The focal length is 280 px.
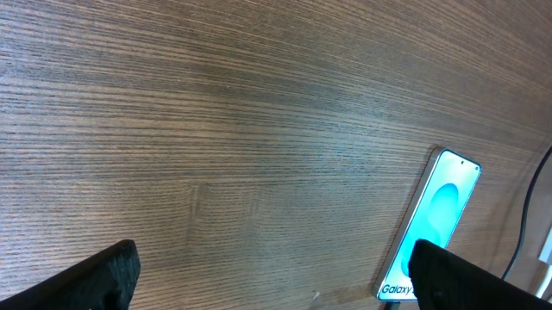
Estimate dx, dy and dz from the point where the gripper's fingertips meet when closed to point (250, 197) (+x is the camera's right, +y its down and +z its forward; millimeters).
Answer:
(-15, -9, 72)

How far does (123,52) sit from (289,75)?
82mm

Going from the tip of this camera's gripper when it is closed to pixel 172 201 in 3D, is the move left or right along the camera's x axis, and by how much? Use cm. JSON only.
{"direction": "left", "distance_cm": 5.4}

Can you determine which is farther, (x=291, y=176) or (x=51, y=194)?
(x=291, y=176)

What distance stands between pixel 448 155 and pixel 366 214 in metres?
0.088

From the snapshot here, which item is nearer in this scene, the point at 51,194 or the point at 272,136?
the point at 51,194

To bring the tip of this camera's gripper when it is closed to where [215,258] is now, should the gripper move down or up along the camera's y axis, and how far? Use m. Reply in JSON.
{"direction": "down", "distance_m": 0.028}

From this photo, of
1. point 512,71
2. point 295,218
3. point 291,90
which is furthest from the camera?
point 512,71

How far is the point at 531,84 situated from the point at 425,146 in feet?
0.507

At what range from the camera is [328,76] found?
169 mm

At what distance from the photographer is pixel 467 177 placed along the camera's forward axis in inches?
9.95

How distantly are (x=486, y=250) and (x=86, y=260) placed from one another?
404mm

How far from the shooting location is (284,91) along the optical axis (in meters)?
0.159

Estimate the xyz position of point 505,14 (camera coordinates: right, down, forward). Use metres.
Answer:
(0.189, -0.117, 0.229)

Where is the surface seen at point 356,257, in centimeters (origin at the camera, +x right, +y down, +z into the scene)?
(6.5, 8.2, 22.6)

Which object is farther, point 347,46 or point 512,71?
point 512,71

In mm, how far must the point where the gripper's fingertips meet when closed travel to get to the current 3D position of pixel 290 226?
93

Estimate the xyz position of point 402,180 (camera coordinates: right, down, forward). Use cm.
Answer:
(10.2, 2.0, 22.6)

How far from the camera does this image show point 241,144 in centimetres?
15.6

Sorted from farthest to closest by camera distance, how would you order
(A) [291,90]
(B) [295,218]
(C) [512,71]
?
(C) [512,71] > (B) [295,218] > (A) [291,90]

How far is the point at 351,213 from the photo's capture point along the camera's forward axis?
0.687ft

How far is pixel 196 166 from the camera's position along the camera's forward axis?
0.148 m

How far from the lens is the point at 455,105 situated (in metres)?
0.231

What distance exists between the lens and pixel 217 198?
158mm

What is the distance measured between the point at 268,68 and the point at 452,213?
0.734ft

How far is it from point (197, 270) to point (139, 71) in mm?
113

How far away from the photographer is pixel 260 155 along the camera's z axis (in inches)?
6.42
